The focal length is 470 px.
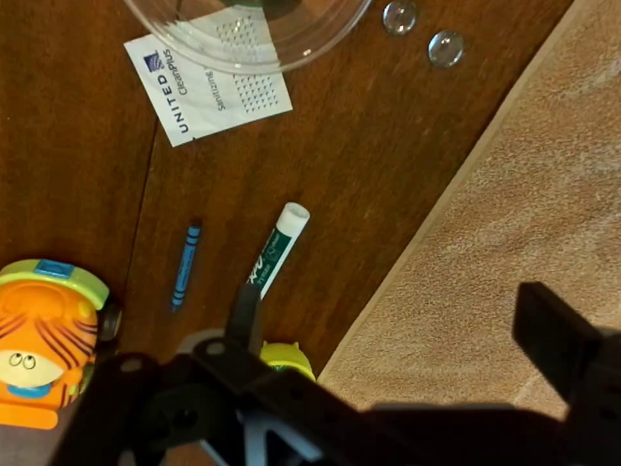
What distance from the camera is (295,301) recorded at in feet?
1.25

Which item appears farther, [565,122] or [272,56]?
[565,122]

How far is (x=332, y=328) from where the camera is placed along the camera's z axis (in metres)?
0.40

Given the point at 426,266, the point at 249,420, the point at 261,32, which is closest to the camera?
the point at 249,420

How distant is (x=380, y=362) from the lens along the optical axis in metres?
0.43

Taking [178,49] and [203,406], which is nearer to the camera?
[203,406]

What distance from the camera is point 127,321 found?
382mm

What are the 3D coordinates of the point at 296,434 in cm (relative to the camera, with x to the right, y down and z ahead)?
(-0.2, 3.5, 8.1)

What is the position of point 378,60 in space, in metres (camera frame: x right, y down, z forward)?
(0.040, -0.102, 0.283)

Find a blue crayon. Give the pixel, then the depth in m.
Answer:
(185,268), 0.349 m

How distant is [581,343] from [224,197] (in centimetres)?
24.5

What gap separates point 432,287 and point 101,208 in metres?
0.26

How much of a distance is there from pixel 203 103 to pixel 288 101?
5.2 centimetres

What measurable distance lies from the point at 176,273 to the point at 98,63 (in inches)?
6.16

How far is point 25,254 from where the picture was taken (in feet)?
1.12

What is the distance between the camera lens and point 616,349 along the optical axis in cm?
11.5

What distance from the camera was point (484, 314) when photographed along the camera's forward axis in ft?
1.31

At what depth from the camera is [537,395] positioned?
1.505 feet
